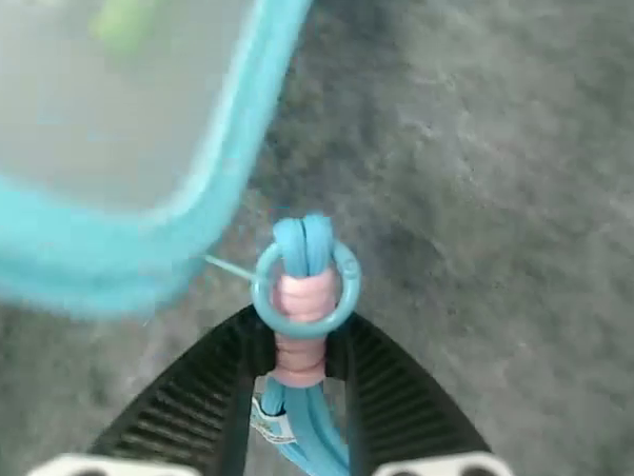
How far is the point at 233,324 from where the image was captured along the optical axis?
119 mm

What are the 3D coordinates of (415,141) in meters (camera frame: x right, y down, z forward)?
(0.035, -0.035, 0.170)

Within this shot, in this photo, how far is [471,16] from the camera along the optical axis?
0.167 meters

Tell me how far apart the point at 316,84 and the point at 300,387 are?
104mm

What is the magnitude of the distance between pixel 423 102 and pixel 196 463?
13.7 cm

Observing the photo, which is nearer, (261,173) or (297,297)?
(297,297)

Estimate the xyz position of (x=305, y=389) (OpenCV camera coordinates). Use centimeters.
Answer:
(-0.3, 4.1, 13.0)

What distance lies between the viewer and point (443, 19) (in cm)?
16.8

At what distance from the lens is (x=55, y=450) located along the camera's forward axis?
0.594 ft

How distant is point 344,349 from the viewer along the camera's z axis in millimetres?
115

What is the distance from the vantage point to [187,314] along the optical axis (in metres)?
0.176

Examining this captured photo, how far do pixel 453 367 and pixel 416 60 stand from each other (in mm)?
112

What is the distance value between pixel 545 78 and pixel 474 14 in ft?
0.111

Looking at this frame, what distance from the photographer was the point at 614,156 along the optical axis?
0.168m

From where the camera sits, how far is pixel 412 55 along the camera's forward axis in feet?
0.553

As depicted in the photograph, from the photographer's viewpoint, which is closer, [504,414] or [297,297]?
[297,297]

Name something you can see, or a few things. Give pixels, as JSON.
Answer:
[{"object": "pouch", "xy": [114, 127]}]

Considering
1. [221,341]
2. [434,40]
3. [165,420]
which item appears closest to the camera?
[165,420]
